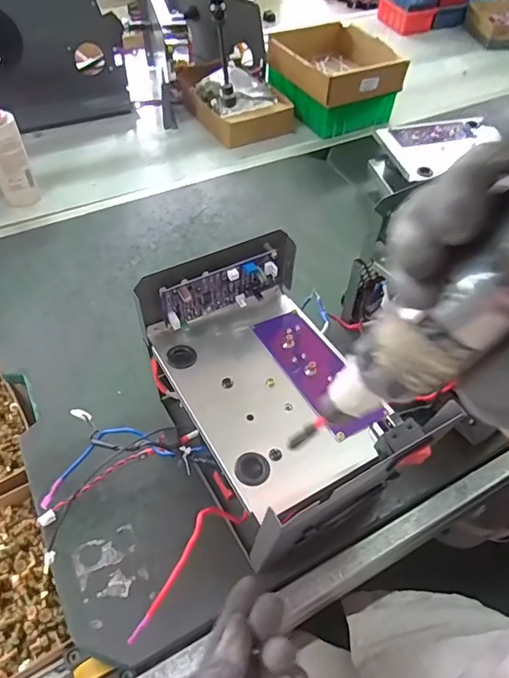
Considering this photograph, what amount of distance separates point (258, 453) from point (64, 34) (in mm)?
876

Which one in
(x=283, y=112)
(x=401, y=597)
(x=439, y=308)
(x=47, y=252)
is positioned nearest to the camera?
(x=439, y=308)

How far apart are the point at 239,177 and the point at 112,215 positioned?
21.8 centimetres

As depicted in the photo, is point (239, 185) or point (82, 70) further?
point (82, 70)

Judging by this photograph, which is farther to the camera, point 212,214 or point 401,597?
point 212,214

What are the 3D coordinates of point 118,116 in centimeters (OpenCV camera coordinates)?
(-27.1, -44.6, 97.0)

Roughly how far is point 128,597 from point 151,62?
1.044 m

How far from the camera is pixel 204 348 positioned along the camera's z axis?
1.455 ft

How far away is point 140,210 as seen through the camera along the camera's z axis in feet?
2.456

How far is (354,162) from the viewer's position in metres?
0.851

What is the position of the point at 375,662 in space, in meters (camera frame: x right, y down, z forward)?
(0.117, 0.313, 0.469)

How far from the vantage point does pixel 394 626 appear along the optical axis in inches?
19.91

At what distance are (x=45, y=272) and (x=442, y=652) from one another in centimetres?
64.2

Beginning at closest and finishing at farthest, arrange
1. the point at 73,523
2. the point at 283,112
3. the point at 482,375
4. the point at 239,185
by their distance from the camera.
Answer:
the point at 482,375 < the point at 73,523 < the point at 239,185 < the point at 283,112

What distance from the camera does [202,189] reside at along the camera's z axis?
0.785m

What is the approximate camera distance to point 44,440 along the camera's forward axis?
1.663 feet

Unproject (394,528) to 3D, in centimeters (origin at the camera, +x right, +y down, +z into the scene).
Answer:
(13.7, 18.5, 47.2)

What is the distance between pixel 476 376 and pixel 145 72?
43.42 inches

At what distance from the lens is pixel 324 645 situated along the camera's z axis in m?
0.531

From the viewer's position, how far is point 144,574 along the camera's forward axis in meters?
0.435

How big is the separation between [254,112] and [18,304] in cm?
52.0

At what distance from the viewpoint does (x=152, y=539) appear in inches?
17.87

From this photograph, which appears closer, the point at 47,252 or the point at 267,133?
the point at 47,252
